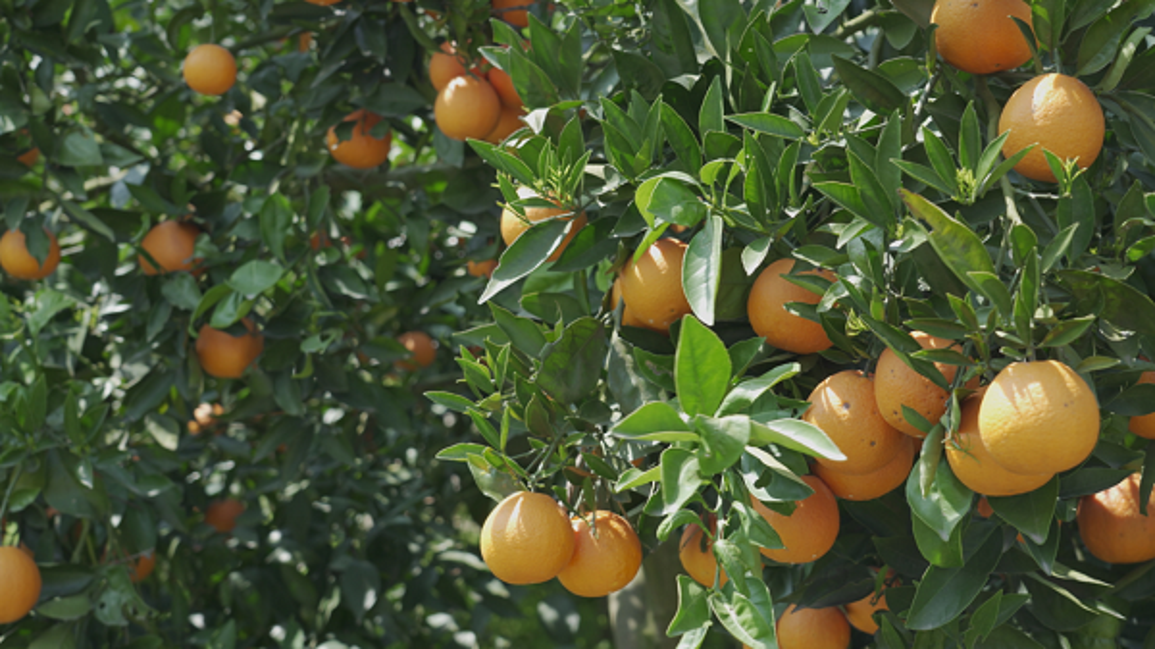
How wide does the ripe orange at [1038, 418] measure, in metres? Use a full sentence. -> The real width of the ripe orange at [1038, 418] is roughly 0.075 metres.
The orange at [1052, 124] less wide than 0.2 metres? True or false? -> True.
Distance from the orange at [1052, 124] to the ripe orange at [1038, 418], in metres? Use a full sentence. -> The Euclidean distance from the ripe orange at [1038, 418] to the orange at [1052, 124] measures 0.228 metres.
